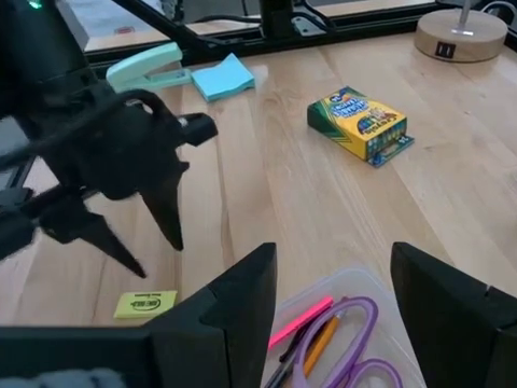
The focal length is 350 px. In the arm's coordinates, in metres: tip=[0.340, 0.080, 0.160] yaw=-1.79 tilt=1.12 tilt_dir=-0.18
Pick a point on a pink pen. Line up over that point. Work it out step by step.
Pink pen: at (301, 321)
Spot straight below the gripper: below the image
Gap right in the image ~ -0.022 m
Gap up in the image ~ 0.050 m
Image right, in the arm's axes = (cos(yaw), sin(yaw)) = (cos(-1.79), sin(-1.79)) = (-0.217, -0.976)
Image up, in the arm's axes = (-sin(yaw), cos(yaw)) = (0.976, -0.217)
Move = gap right * image right + gap up * image up = -0.022 * (-0.217, -0.976) + 0.050 * (0.976, -0.217) = (0.054, 0.011) m
New position = tip + move = (0.340, 0.080) + (0.054, 0.011) = (0.394, 0.091) m
Length of the move = sqrt(0.054**2 + 0.011**2) = 0.055 m
Lined up to begin with (within 0.02 m)? 0.055 >= 0.02, so no
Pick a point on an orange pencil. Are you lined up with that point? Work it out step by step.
Orange pencil: at (320, 338)
Spot straight below the gripper: below the image
Gap right in the image ~ -0.009 m
Gap up in the image ~ 0.039 m
Image right, in the arm's axes = (cos(yaw), sin(yaw)) = (cos(-1.79), sin(-1.79)) = (-0.217, -0.976)
Image up, in the arm's axes = (-sin(yaw), cos(yaw)) = (0.976, -0.217)
Move = gap right * image right + gap up * image up = -0.009 * (-0.217, -0.976) + 0.039 * (0.976, -0.217) = (0.040, 0.000) m
New position = tip + move = (0.340, 0.080) + (0.040, 0.000) = (0.380, 0.080) m
Length of the move = sqrt(0.040**2 + 0.000**2) = 0.040 m
Lined up (within 0.02 m)? 0.040 >= 0.02, so no
